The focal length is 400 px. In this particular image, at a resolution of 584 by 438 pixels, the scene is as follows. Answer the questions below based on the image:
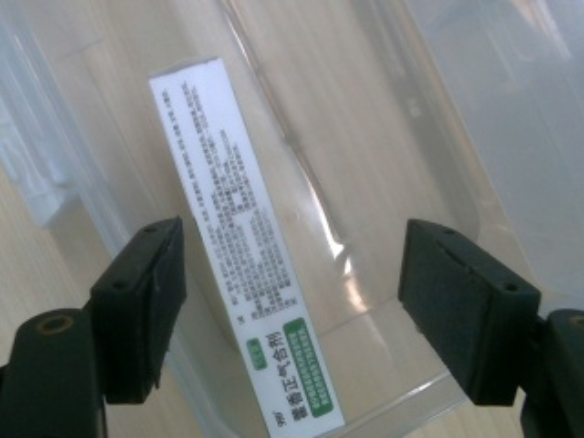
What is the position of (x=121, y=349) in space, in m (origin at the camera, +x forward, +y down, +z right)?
(0.068, 0.023, -0.030)

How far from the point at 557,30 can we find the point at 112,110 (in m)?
0.275

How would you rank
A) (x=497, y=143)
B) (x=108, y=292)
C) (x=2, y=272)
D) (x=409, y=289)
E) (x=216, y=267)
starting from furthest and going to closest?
(x=497, y=143) > (x=2, y=272) > (x=216, y=267) > (x=409, y=289) > (x=108, y=292)

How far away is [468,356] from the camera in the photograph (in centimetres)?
8.0

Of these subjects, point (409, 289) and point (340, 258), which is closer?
point (409, 289)

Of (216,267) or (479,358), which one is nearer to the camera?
(479,358)

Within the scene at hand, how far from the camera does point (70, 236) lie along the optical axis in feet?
0.713

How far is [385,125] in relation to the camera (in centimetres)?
24.7

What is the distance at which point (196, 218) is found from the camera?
0.137m

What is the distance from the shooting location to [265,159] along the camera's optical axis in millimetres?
234

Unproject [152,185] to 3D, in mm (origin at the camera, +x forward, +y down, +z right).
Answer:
(225, -20, -81)

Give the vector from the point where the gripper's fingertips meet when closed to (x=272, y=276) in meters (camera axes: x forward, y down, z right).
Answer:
(0.027, 0.014, -0.006)

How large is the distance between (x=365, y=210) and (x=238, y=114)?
0.129m

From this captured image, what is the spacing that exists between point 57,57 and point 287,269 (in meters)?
0.187

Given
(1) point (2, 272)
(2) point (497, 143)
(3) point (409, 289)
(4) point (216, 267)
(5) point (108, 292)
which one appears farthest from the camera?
(2) point (497, 143)

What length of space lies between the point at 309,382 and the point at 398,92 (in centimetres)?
18.2

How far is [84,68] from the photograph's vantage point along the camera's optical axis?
21.7cm

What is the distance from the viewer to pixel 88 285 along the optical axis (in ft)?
0.719

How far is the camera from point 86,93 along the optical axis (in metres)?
0.218

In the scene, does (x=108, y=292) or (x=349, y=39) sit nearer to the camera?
(x=108, y=292)

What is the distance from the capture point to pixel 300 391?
0.459 feet

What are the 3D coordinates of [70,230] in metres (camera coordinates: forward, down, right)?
(0.217, 0.007, -0.127)

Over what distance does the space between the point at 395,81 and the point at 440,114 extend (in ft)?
0.115

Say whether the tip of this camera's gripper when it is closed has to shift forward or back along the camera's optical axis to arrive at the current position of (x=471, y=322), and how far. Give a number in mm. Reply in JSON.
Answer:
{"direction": "back", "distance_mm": 33}

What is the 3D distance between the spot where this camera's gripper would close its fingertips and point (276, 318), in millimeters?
39

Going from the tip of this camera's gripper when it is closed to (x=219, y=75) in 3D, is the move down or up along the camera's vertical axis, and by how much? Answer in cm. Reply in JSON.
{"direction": "up", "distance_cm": 5.6}

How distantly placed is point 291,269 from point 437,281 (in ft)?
0.193
